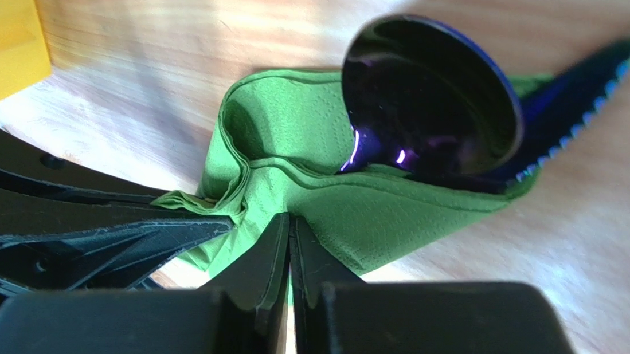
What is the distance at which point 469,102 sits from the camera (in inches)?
3.35

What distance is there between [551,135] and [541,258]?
38 mm

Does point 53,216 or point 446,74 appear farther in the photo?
point 53,216

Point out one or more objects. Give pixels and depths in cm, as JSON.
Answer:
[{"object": "serrated knife blade", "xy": [585, 69], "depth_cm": 7.1}]

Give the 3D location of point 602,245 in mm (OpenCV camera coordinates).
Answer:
(66, 16, 88)

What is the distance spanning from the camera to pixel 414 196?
10.5 cm

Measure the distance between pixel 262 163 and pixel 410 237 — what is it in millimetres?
59

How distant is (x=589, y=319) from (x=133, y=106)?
0.209m

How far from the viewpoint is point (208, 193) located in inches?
6.81

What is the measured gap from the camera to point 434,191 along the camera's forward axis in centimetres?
10.1

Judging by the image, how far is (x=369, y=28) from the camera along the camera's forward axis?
0.089 m

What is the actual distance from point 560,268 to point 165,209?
145mm

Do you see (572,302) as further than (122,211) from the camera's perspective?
No

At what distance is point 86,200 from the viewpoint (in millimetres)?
144

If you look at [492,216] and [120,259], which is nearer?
[492,216]

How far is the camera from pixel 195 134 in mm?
171

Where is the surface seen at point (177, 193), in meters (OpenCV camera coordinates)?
(-0.064, 0.008, 0.168)

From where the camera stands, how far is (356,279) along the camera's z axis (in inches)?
3.32
